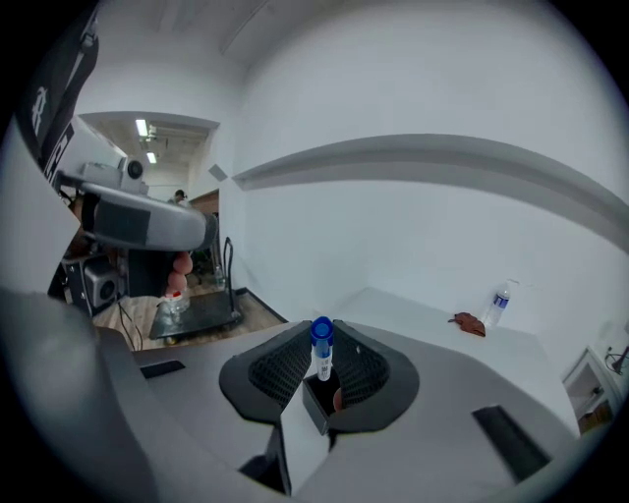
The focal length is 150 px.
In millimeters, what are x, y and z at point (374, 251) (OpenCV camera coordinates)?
(283, 9, 690)

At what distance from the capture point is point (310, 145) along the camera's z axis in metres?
0.648

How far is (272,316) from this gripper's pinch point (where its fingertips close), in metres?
1.412

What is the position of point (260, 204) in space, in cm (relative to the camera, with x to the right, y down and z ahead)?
(-48.5, -38.7, 122.4)

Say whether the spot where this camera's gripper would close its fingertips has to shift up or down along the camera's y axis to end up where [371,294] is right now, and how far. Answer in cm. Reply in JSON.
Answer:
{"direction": "down", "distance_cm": 16.4}

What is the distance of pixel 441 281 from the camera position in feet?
1.688

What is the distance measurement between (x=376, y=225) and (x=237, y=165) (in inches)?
51.04

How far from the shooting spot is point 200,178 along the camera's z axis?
2.396 m

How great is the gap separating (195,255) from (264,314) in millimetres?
1460

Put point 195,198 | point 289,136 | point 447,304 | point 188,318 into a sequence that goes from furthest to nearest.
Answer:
point 195,198 → point 188,318 → point 289,136 → point 447,304

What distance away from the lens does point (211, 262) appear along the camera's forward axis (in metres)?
1.948

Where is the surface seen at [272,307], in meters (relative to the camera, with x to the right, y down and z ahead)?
(-0.430, 0.580, 1.372)

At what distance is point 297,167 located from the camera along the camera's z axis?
90.2 cm

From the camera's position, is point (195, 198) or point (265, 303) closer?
point (265, 303)

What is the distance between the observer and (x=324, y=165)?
77.8 centimetres

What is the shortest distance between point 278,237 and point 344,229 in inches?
22.38

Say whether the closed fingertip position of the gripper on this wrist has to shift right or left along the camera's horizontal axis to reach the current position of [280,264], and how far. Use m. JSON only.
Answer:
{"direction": "left", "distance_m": 0.281}

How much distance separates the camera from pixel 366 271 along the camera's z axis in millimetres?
734

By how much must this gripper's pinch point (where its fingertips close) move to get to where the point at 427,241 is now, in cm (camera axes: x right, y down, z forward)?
(46.9, -8.6, 43.1)

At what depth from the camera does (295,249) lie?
1.032 metres

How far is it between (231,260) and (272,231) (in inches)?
15.44

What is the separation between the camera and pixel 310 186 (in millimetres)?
866

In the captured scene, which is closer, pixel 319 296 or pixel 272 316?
pixel 319 296

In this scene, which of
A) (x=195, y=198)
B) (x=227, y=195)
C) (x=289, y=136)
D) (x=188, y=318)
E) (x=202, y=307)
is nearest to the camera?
(x=289, y=136)

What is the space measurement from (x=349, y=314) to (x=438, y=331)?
1.149 feet

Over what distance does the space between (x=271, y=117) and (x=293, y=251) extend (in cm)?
96.3

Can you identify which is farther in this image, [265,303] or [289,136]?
[265,303]
